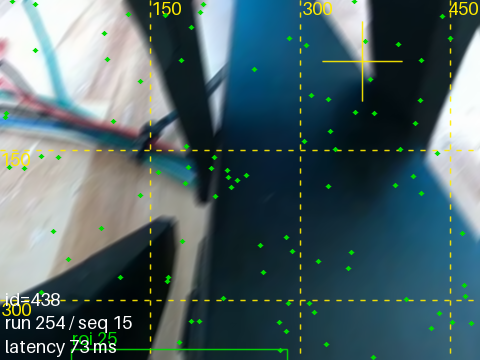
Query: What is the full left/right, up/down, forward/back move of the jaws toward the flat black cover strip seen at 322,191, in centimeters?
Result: right: 0.4 cm; up: 2.8 cm; back: 3.2 cm
